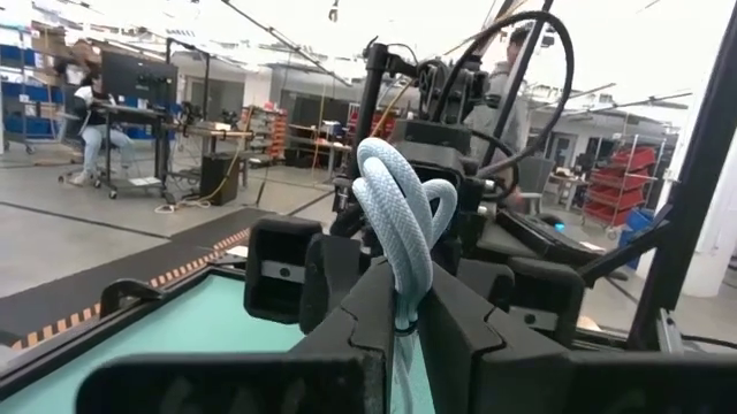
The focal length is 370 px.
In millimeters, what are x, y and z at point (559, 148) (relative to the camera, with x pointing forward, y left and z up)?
(4821, -2434, 802)

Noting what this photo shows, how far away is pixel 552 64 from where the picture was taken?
460.4 centimetres

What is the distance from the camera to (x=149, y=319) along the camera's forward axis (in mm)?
496

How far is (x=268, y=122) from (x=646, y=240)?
17.192 feet

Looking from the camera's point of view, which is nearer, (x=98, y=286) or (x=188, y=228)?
(x=98, y=286)

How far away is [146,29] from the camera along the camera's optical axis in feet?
16.217

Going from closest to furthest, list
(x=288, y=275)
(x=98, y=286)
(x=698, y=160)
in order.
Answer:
(x=288, y=275) → (x=698, y=160) → (x=98, y=286)

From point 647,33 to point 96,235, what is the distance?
5.680 meters

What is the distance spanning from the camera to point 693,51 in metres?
3.836

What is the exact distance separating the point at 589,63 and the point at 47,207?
584.0cm

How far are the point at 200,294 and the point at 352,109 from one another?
197.21 inches

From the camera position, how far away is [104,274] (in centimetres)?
231.0

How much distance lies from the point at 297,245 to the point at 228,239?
3.205m

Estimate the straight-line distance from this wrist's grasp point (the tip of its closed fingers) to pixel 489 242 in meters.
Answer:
0.882

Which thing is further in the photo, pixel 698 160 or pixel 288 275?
pixel 698 160

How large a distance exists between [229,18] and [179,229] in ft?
10.631

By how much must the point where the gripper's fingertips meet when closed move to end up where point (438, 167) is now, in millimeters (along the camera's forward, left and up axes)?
(111, -29, 45)

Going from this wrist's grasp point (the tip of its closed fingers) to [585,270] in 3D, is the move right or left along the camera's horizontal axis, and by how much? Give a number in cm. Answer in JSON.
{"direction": "right", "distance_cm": 35.3}

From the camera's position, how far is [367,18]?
4.669 meters

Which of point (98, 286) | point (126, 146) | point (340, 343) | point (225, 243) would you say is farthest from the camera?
point (126, 146)

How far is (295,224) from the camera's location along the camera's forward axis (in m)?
0.220

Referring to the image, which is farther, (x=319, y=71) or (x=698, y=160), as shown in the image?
(x=319, y=71)

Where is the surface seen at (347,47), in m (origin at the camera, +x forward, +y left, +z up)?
(4.888, 0.324, 2.145)

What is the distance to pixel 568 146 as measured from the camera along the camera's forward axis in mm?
4799

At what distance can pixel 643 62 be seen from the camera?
13.769ft

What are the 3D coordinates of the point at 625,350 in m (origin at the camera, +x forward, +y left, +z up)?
(0.578, -0.398, -0.219)

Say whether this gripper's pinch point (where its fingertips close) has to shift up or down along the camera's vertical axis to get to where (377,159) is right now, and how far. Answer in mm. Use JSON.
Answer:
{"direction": "up", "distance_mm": 31}
